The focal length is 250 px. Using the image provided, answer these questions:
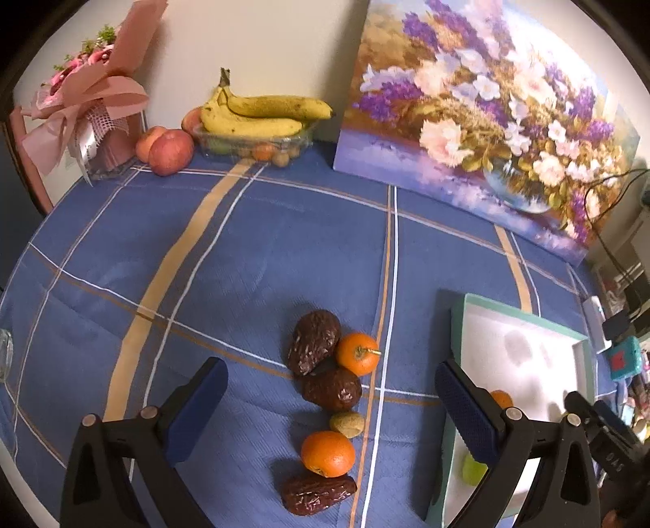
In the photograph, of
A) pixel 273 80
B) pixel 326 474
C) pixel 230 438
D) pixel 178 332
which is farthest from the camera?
pixel 273 80

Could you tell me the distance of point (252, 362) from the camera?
194 mm

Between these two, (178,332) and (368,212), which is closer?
(178,332)

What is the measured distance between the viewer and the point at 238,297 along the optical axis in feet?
0.728

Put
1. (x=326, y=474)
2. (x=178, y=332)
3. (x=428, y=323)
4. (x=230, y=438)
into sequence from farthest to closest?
(x=428, y=323) > (x=178, y=332) > (x=230, y=438) > (x=326, y=474)

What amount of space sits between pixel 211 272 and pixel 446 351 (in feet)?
0.814

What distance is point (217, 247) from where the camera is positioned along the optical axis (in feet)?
0.812

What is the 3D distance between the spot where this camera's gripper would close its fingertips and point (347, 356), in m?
0.061

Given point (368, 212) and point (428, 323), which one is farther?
point (368, 212)

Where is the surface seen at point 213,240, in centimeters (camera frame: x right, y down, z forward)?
(-12.6, -5.0, 25.1)

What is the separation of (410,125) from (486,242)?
0.207 m

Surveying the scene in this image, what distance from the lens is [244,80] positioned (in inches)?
11.83

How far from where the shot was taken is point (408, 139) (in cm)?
29.9

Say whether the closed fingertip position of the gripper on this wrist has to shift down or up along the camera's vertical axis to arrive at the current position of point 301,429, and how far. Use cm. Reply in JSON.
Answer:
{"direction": "down", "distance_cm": 7.7}

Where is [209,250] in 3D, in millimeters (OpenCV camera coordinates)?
(-127, -38, 244)

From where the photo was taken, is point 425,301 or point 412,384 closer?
point 412,384

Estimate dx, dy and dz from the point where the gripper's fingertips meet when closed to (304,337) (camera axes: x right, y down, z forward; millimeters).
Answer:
(-18, 5, 59)

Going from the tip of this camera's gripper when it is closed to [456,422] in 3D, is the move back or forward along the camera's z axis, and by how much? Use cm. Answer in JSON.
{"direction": "back", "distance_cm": 5.1}

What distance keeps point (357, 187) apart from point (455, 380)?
307mm

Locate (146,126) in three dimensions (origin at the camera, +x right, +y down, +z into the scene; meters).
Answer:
(-0.351, -0.307, 0.307)

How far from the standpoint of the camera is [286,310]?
22.3 centimetres

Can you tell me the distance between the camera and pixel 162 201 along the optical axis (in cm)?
27.5

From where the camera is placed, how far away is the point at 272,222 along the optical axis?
0.275 meters

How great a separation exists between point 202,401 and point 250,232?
0.711ft

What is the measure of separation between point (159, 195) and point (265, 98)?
21.4cm

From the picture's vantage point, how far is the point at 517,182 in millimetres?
295

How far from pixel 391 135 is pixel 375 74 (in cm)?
9.4
